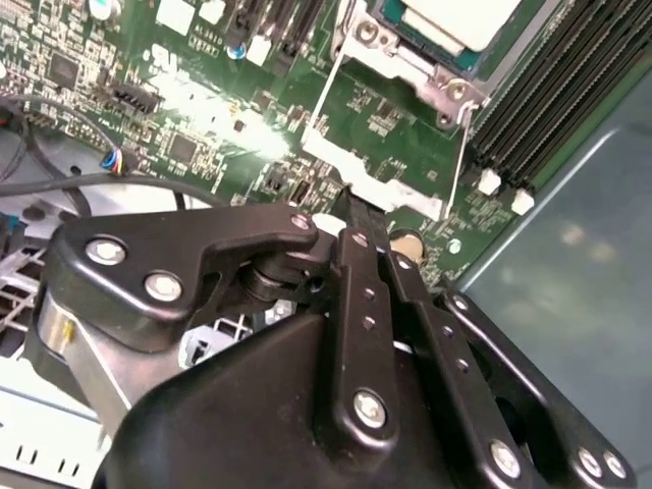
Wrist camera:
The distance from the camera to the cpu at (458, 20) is 15.6 cm.
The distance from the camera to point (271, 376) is 6.8 cm.
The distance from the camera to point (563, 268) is 17.1 cm.
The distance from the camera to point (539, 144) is 18.8 cm.
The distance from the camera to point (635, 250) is 14.5 cm.
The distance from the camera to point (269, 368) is 6.9 cm.
